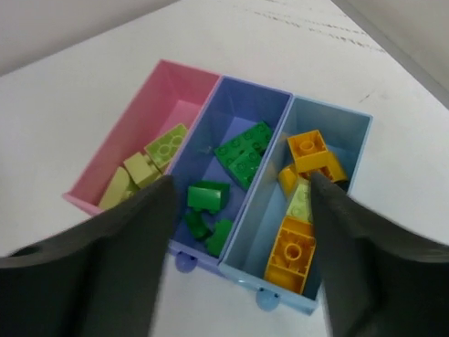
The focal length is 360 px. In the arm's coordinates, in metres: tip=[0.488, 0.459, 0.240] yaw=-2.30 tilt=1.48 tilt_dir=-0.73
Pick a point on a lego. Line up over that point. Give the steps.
Lego: at (207, 195)
Spot straight below the gripper: (260, 278)
Error right in the picture ≈ -0.048 m
Error up in the picture ≈ 0.074 m
Picture right, in the arm's axes = (cos(yaw), sin(yaw)) = (cos(-2.30), sin(-2.30)) = (-0.666, -0.746)
Picture up, in the arm's axes = (-sin(yaw), cos(yaw)) = (0.746, -0.666)
Move = error right · picture right + error up · picture up = -0.048 · (-0.666, -0.746) + 0.074 · (0.746, -0.666) = (0.087, -0.013) m
Target = tip + move = (0.488, 0.459) + (0.087, -0.013) = (0.575, 0.446) m
Length of the move = √(0.087² + (-0.013)²) = 0.088 m
Lined up before the move (within 0.02 m)? 0.088 ≥ 0.02, so no
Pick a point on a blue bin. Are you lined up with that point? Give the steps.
Blue bin: at (239, 104)
Spot straight below the gripper: (260, 278)
Error right in the picture ≈ -0.020 m
Error up in the picture ≈ 0.180 m
Picture right, in the arm's axes = (cos(yaw), sin(yaw)) = (cos(-2.30), sin(-2.30)) = (-0.666, -0.746)
Picture up, in the arm's axes = (-sin(yaw), cos(yaw)) = (0.746, -0.666)
Move = error right · picture right + error up · picture up = -0.020 · (-0.666, -0.746) + 0.180 · (0.746, -0.666) = (0.148, -0.105) m
Target = tip + move = (0.488, 0.459) + (0.148, -0.105) = (0.636, 0.354) m
Length of the move = √(0.148² + (-0.105)²) = 0.181 m
Lined up (within 0.02 m)? 0.181 ≥ 0.02, so no
